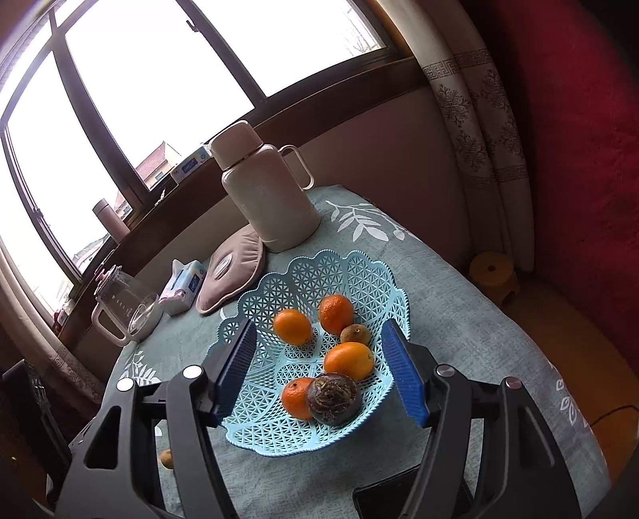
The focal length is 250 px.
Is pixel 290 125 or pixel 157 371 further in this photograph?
pixel 290 125

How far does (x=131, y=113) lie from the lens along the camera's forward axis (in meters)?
0.556

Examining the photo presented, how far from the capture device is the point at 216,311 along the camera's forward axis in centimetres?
41.0

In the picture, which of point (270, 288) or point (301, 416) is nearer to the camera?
point (301, 416)

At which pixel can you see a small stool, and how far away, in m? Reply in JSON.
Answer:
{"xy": [493, 273], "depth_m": 0.789}

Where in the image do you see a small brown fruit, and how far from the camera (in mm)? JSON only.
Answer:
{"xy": [355, 335], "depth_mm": 214}

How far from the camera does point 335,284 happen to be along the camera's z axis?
27.7 cm

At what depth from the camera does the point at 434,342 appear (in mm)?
184

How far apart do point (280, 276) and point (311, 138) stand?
1.604 feet

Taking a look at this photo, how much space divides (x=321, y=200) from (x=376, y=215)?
0.600 feet

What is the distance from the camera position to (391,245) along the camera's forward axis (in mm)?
304

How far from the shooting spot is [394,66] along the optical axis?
0.557 meters

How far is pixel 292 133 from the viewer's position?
0.609m

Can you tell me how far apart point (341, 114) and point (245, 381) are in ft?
2.239

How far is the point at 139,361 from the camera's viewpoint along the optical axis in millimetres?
436

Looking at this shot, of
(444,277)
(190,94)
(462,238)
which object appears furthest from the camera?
(462,238)

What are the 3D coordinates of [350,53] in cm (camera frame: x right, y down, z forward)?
(11.7, -72.9, 62.2)

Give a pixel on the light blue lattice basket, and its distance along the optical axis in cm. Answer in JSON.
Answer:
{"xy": [359, 268], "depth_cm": 24.9}

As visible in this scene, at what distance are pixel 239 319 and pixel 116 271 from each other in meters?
0.480

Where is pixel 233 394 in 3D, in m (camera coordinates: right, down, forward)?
(-0.032, 0.050, 0.080)

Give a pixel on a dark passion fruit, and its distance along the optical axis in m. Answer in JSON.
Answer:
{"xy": [334, 397], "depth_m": 0.154}
